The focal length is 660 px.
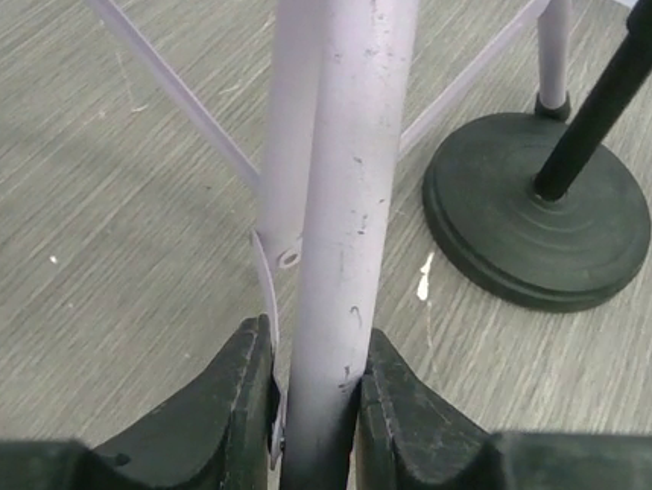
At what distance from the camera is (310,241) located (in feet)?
0.338

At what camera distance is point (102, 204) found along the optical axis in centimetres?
30.1

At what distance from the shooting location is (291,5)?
0.168 metres

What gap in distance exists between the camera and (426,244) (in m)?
0.316

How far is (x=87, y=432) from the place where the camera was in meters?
0.243

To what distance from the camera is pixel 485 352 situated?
0.288m

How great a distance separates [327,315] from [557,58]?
0.243 metres

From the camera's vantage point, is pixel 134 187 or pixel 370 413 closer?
pixel 370 413

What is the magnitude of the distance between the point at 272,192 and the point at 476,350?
4.86 inches

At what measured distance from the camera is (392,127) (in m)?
0.097

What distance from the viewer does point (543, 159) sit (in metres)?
0.332

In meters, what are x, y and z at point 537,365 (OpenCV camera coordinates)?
(0.093, 0.053, 0.288)

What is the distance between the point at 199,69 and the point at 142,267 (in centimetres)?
12.8

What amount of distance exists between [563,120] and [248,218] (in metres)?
0.179

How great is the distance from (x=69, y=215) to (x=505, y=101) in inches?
9.63

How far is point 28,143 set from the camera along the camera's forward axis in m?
0.313

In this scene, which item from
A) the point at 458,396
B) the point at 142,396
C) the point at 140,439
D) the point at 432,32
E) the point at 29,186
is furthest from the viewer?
the point at 432,32

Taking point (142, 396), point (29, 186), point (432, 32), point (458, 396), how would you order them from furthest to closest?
point (432, 32)
point (29, 186)
point (458, 396)
point (142, 396)

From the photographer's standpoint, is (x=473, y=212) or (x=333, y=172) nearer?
(x=333, y=172)

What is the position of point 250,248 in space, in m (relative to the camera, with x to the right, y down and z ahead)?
(-0.035, 0.002, 0.300)

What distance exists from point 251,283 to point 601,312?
164 mm

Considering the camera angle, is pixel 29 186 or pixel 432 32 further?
pixel 432 32

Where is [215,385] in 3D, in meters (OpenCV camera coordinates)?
(-0.018, 0.023, 0.105)
